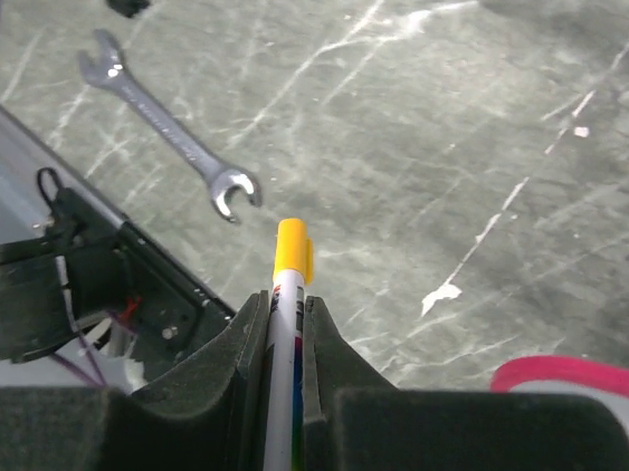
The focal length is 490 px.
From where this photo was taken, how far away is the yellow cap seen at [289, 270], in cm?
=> Maybe 15.7cm.
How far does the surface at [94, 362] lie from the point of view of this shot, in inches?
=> The depth is 19.9in.
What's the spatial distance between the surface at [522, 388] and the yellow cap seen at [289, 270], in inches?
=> Approximately 3.3in.
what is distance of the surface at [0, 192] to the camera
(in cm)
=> Around 52.7cm.
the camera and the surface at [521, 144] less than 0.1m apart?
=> No
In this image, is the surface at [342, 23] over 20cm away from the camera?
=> Yes
